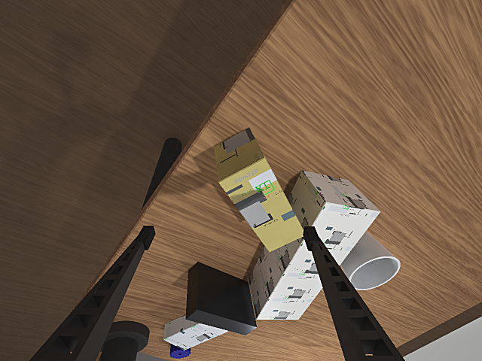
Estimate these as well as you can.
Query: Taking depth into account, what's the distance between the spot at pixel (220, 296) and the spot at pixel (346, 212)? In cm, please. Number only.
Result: 21.9
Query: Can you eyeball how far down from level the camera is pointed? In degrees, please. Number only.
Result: 57
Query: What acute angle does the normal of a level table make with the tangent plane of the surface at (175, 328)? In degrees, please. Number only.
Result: 0
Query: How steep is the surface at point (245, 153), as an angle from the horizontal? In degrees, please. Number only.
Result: 90
